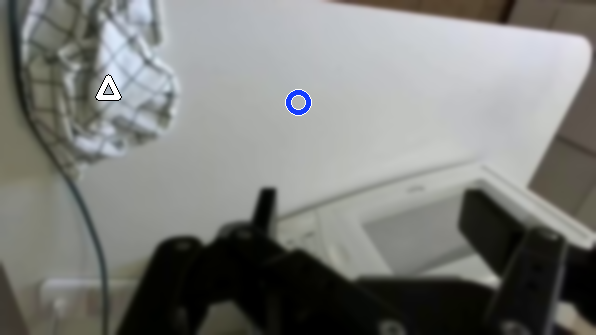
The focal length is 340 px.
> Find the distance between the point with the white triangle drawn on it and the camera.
475 mm
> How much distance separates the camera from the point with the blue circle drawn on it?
620 mm
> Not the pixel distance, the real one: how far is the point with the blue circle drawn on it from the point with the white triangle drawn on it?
301 mm
